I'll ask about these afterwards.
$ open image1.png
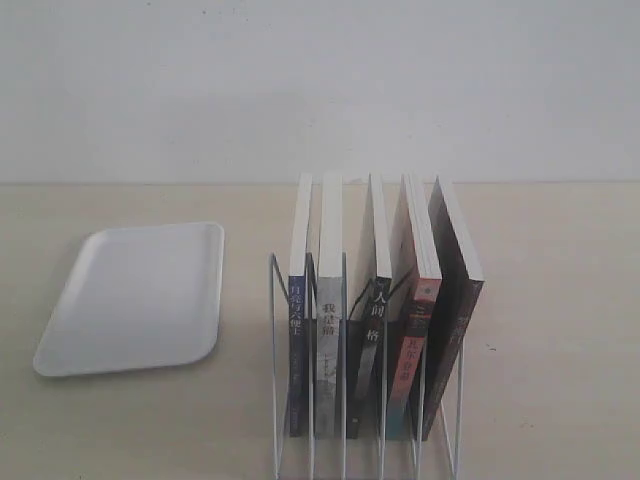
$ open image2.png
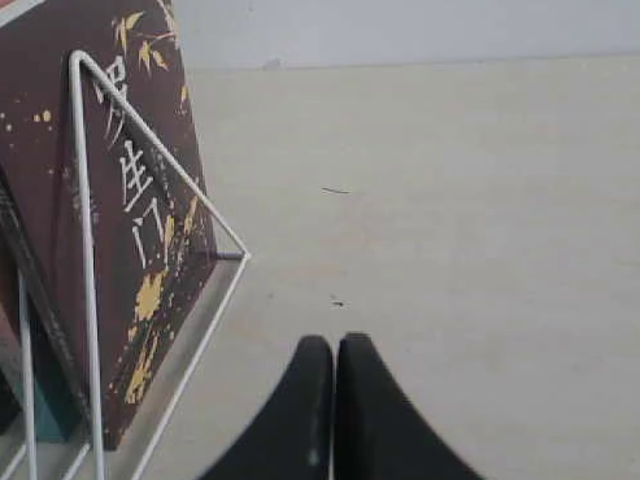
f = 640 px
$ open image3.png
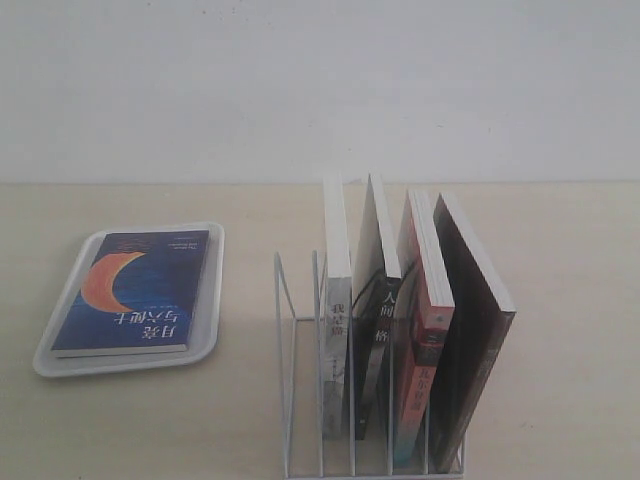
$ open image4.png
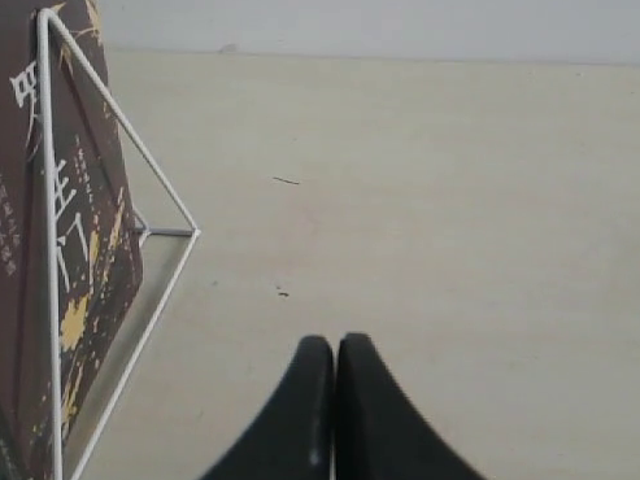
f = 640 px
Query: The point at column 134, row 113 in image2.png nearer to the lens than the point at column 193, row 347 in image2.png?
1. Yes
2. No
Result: 1. Yes
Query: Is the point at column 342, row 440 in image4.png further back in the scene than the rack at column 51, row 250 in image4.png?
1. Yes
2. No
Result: 2. No
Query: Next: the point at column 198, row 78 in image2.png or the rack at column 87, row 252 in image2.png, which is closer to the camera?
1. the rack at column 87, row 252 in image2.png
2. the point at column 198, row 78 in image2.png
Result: 1. the rack at column 87, row 252 in image2.png
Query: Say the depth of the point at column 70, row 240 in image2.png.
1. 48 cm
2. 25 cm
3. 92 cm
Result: 2. 25 cm
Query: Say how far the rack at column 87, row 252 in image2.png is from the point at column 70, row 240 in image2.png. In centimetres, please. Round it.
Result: 1 cm
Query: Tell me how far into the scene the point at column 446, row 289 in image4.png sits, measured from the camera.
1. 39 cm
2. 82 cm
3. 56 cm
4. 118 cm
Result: 1. 39 cm
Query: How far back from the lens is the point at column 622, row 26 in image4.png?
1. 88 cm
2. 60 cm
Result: 2. 60 cm
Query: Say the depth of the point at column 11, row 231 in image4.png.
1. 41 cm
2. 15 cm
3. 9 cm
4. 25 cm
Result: 4. 25 cm
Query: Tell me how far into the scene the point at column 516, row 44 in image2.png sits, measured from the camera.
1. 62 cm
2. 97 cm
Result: 1. 62 cm
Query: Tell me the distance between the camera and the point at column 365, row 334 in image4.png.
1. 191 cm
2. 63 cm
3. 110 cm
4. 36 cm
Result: 4. 36 cm
